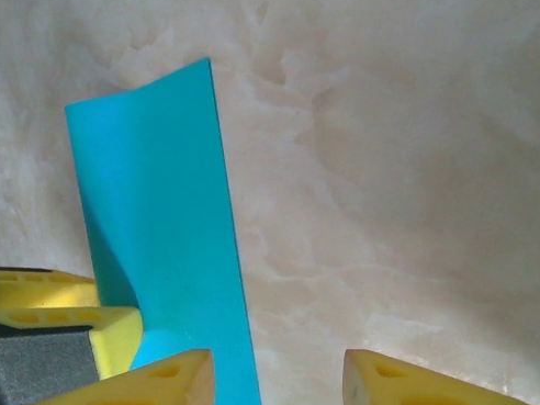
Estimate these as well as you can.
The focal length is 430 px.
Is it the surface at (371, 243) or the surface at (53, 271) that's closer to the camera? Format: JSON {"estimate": "surface at (371, 243)"}
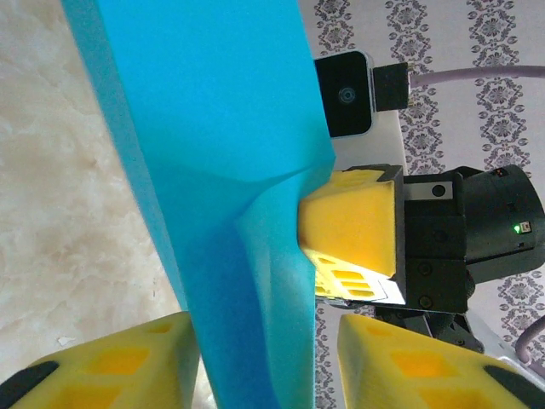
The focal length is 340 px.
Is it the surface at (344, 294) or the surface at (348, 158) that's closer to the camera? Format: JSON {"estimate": "surface at (344, 294)"}
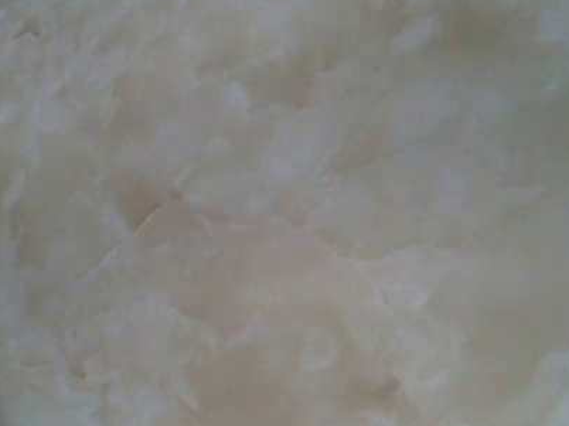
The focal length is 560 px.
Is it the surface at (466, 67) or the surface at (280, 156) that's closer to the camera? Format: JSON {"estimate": "surface at (466, 67)"}
